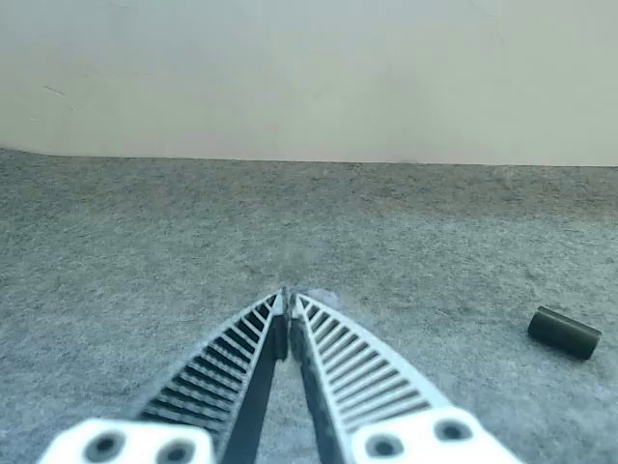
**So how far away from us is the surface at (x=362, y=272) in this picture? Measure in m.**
It's roughly 0.320 m from the lens.

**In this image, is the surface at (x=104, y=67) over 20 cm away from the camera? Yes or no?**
Yes

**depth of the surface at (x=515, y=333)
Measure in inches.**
The camera is 10.6 in from the surface at (x=515, y=333).

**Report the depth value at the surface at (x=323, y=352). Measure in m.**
0.105 m, roughly.

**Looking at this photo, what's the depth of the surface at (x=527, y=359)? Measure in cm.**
Approximately 25.2 cm.

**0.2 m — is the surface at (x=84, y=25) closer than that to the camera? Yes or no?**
No

